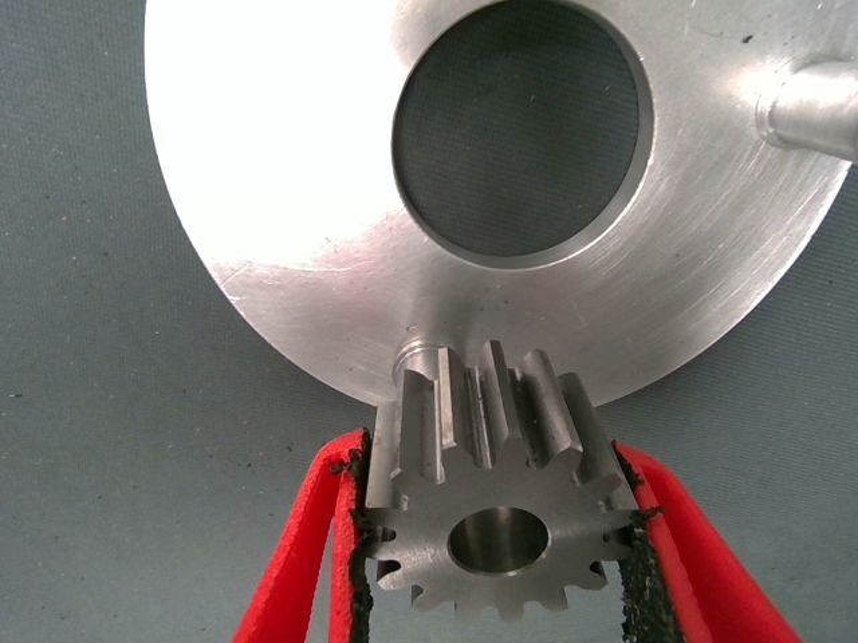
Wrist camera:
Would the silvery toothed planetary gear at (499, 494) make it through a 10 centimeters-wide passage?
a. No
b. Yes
b. Yes
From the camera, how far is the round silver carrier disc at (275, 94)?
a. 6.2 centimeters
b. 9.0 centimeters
b. 9.0 centimeters
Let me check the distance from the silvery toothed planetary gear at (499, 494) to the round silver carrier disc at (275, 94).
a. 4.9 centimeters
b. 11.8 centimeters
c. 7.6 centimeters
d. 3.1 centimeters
c. 7.6 centimeters
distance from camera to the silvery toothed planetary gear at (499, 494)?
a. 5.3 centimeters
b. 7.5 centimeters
b. 7.5 centimeters
